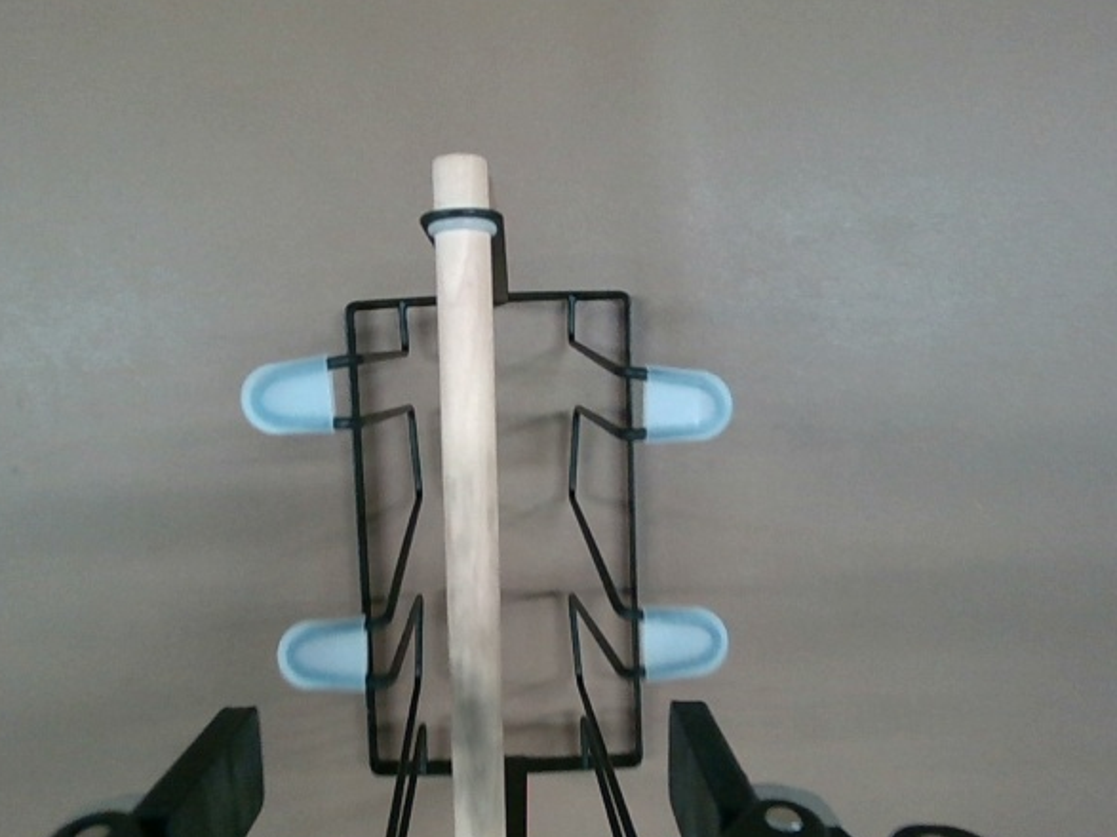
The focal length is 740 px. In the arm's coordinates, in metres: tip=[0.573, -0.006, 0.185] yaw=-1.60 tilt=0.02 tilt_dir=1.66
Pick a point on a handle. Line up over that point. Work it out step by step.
Handle: pixel (467, 531)
Going straight down, the gripper lands at: (471, 700)
Gap right in the image ≈ 0.000 m
Gap up in the image ≈ 0.041 m
Image right, in the arm's axes = (cos(yaw), sin(yaw)) = (cos(-1.60), sin(-1.60)) = (-0.029, -1.000)
Image up, in the arm's axes = (-sin(yaw), cos(yaw)) = (1.000, -0.029)
Move = gap right × image right + gap up × image up = 0.000 × (-0.029, -1.000) + 0.041 × (1.000, -0.029) = (0.041, -0.001) m
New position = tip + move = (0.573, -0.006) + (0.041, -0.001) = (0.614, -0.007) m
Length of the move = √(0.041² + (-0.001)²) = 0.041 m
Lined up before moving (within 0.02 m)? 0.041 ≥ 0.02, so no
